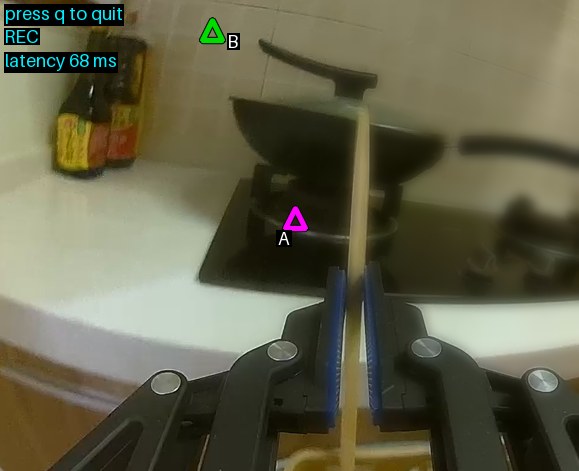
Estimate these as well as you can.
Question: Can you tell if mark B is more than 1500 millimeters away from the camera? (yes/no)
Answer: no

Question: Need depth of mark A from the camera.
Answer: around 500 millimeters

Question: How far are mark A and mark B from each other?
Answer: around 483 millimeters

